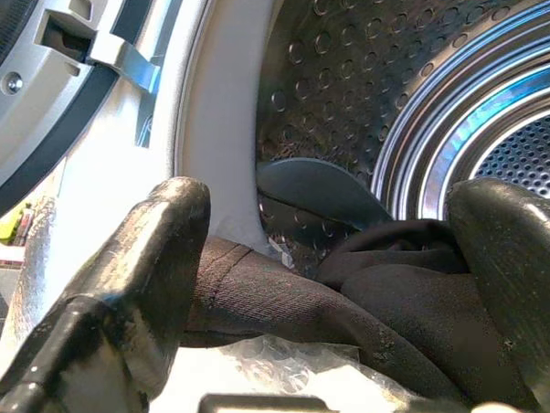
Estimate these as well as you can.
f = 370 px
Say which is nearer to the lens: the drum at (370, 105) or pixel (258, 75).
pixel (258, 75)
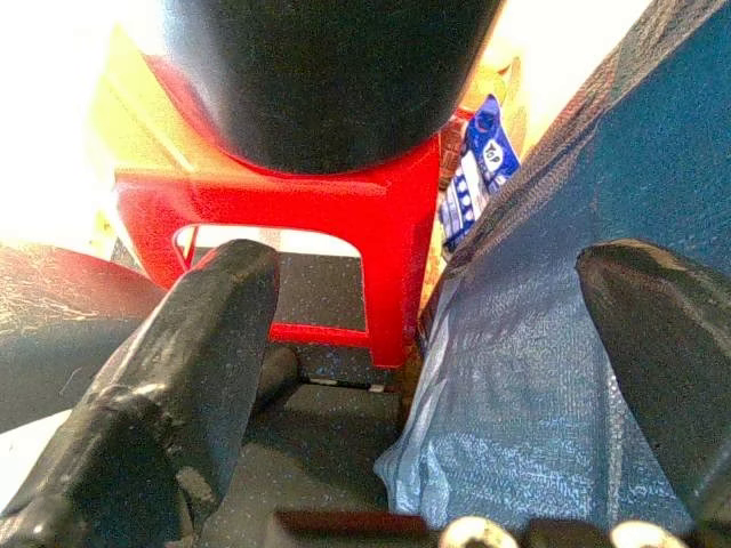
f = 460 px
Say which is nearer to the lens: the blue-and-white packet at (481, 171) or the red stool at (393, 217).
red stool
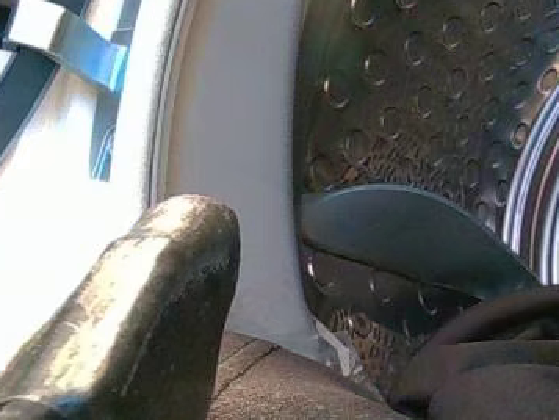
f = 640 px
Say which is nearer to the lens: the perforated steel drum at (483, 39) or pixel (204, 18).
pixel (204, 18)
